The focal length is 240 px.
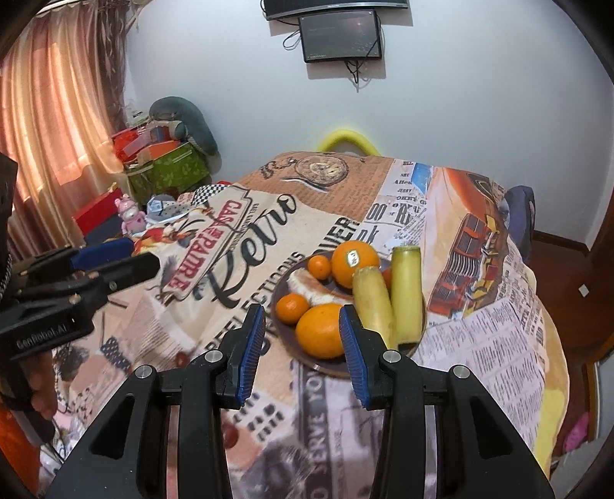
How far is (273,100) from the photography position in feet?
3.89

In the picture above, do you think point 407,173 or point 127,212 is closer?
point 407,173

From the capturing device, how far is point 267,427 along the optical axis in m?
0.18

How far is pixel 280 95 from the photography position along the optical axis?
1.16 m

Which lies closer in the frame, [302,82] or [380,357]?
[380,357]

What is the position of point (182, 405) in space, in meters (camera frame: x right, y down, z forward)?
(-0.035, 0.044, 0.050)

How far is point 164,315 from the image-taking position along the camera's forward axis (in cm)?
28.1

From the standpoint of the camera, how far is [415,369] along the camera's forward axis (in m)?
0.07

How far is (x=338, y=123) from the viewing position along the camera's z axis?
1.18 m

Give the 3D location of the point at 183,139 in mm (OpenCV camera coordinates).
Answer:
(-821, -743, 1327)

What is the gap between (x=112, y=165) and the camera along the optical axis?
116.1 centimetres

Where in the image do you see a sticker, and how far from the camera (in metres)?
(353, 257), 0.289 metres

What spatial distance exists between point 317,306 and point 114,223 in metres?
1.02

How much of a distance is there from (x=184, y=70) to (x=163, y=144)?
585 mm

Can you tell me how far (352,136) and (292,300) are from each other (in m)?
1.17

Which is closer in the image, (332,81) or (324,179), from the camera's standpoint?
(324,179)

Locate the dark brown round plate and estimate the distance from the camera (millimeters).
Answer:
[327,365], 222 millimeters

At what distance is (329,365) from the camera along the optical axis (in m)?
0.22

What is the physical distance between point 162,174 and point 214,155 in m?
0.45
